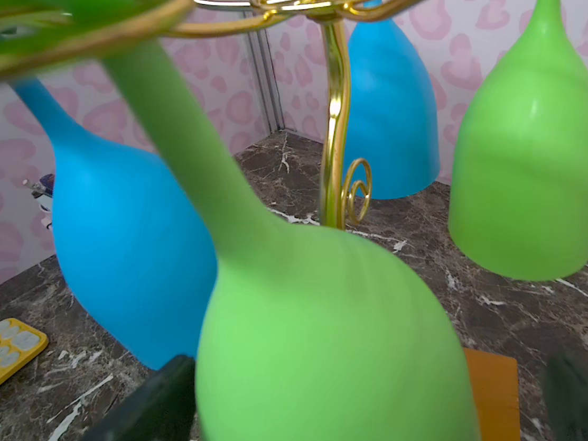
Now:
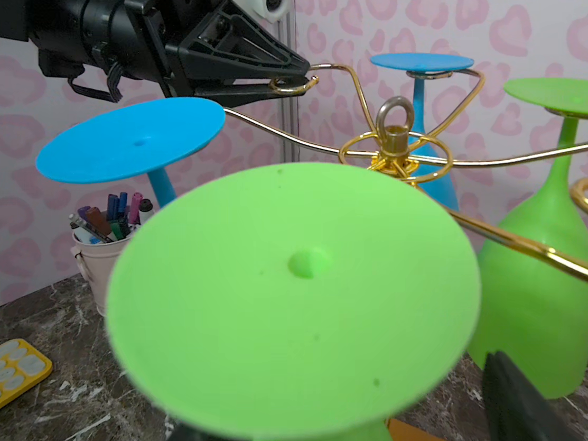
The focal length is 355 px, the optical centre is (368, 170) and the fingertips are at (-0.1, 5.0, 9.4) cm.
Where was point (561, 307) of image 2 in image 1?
[561, 169]
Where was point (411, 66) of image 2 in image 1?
out of view
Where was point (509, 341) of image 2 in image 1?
[506, 220]
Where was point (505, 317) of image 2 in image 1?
[499, 193]
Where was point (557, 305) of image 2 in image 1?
[556, 167]
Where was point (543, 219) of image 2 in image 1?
[534, 55]
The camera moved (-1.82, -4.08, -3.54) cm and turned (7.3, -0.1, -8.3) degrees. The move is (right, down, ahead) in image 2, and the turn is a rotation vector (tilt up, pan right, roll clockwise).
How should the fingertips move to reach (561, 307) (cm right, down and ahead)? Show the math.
In image 1: (561, 169)
Lens distortion: small, but non-square pixels can throw off triangulation
Estimated depth ~ 20.7 cm
Right of the camera ~ 11.2 cm
Down from the camera ~ 7.5 cm
Offset = (right, down, depth) - fingertips = (11.2, 7.5, 20.7) - (-0.1, 5.0, 9.4) = (11.3, 2.5, 11.3) cm
Between the fingers? no
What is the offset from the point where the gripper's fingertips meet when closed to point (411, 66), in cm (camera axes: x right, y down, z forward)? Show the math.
In image 1: out of view, so can't triangulate
Estimated depth ~ 24.5 cm
Right of the camera ~ 2.9 cm
Down from the camera ~ -6.7 cm
Offset = (right, down, depth) - fingertips = (2.9, -6.7, 24.5) - (-0.1, 5.0, 9.4) = (3.0, -11.7, 15.1) cm
Between the fingers? no
